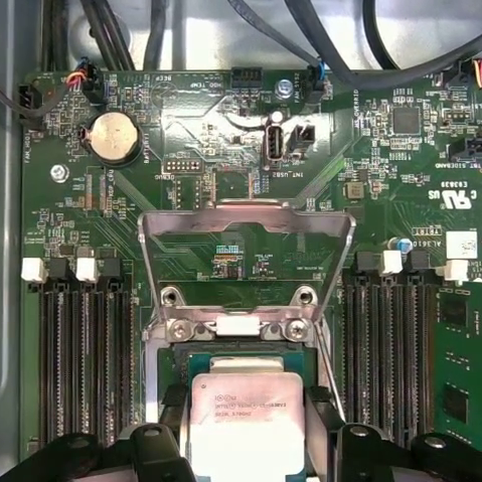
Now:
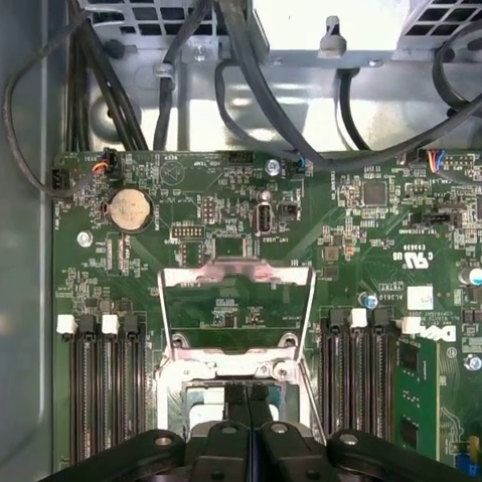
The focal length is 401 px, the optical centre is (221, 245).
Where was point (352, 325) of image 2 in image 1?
[384, 271]
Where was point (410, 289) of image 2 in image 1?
[449, 234]
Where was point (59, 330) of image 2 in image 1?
[25, 277]
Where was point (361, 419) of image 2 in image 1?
[393, 390]
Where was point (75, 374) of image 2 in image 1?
[47, 336]
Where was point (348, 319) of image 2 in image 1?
[377, 267]
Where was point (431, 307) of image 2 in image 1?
[475, 256]
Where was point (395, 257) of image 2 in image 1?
[432, 195]
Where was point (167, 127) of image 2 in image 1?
[159, 47]
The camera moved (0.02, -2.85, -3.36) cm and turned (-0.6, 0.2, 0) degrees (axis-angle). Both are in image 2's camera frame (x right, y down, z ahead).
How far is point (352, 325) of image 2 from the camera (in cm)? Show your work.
In image 1: (384, 271)
Lens distortion: small
With the camera's turn undone = (384, 271) rotated by (0.6, -0.2, 0) degrees = (382, 267)
Disparity in y = 267 - 325 = -58 px
Pixels from centre = 267 - 245 = 22 px
Depth = (focal length · move down - pixels from centre · move ahead) / disparity = (401 · (-2.85) - 22 · (-3.36)) / (-58) = (-1142.85 - (-73.92)) / (-58) = -1068.93 / (-58) = 18.4 cm
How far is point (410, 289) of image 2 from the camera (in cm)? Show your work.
In image 1: (449, 234)
Lens distortion: small
With the camera's turn undone = (449, 234) rotated by (0.6, -0.2, 0) degrees = (447, 230)
Disparity in y = 230 - 289 = -59 px
Pixels from centre = 230 - 245 = -15 px
Depth = (focal length · move down - pixels from centre · move ahead) / disparity = (401 · (-2.85) - (-15) · (-3.36)) / (-59) = (-1142.85 - 50.4) / (-59) = -1193.25 / (-59) = 20.2 cm
